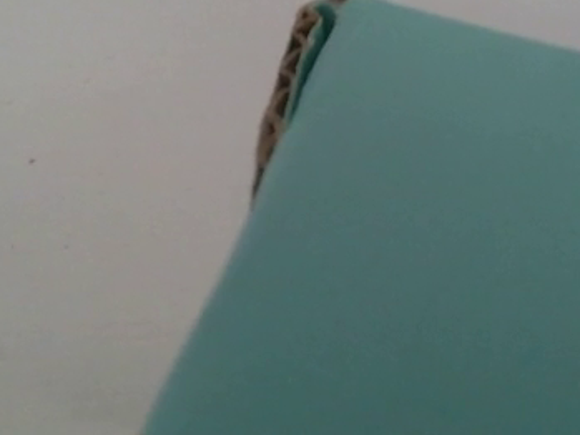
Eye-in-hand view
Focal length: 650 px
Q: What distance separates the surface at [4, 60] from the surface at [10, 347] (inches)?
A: 2.9 in
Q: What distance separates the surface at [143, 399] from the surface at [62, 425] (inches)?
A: 0.7 in
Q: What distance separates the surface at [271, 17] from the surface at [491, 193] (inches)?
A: 5.8 in
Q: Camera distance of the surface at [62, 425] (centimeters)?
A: 14.8 cm
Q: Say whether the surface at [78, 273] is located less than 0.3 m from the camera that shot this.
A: yes
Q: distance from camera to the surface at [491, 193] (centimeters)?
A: 6.0 cm
